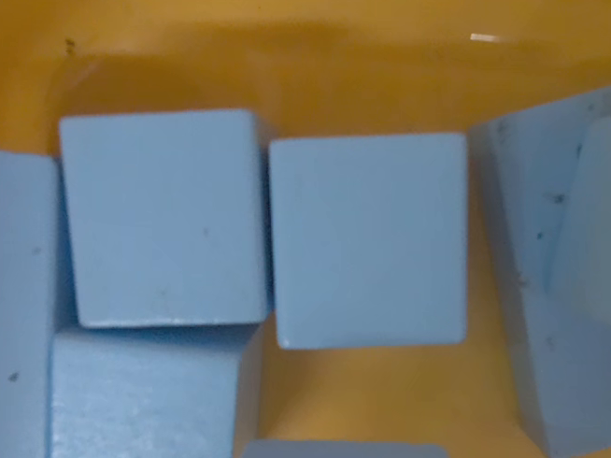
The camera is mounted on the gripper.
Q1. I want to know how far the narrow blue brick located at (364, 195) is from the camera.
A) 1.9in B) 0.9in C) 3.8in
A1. C)

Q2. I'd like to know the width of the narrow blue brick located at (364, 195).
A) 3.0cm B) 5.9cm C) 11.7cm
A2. A)

